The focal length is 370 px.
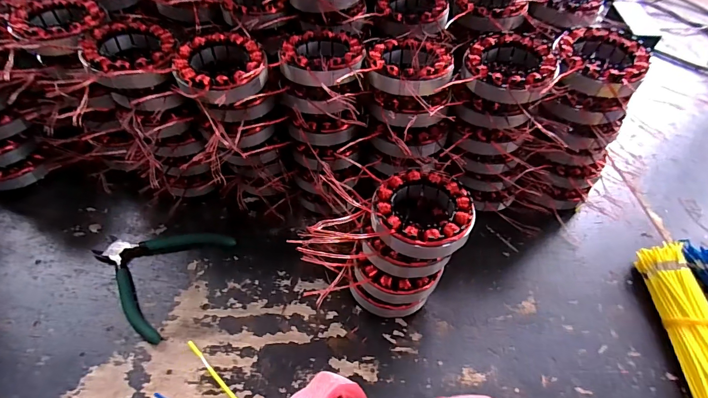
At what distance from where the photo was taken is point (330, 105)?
0.361 metres

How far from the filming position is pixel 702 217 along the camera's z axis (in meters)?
0.467

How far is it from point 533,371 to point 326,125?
31.5cm

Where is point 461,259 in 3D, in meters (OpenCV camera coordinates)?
(0.126, 0.071, 0.433)

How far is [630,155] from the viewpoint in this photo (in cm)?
54.2

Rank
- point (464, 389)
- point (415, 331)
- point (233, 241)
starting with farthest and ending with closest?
point (233, 241) → point (415, 331) → point (464, 389)

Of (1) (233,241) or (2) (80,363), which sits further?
(1) (233,241)

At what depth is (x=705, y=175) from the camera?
0.520 m

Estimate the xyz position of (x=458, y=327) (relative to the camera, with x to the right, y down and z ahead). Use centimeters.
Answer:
(10.6, 13.1, 37.4)

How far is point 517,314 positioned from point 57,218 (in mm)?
545

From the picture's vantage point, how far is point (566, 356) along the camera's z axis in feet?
1.166

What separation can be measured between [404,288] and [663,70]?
710 mm

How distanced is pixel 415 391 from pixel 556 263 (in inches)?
8.94

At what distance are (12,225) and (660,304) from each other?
73.1 cm

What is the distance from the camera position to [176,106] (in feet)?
1.298

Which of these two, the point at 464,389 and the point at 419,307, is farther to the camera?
the point at 419,307

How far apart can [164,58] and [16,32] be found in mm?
142

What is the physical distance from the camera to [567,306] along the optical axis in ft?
1.281

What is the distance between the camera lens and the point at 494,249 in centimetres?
44.1

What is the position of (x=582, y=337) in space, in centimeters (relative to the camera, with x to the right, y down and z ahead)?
(22.9, 13.9, 36.8)

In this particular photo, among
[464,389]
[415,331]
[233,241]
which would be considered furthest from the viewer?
[233,241]

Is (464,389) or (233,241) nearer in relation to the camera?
(464,389)

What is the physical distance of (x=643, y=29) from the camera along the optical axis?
690mm
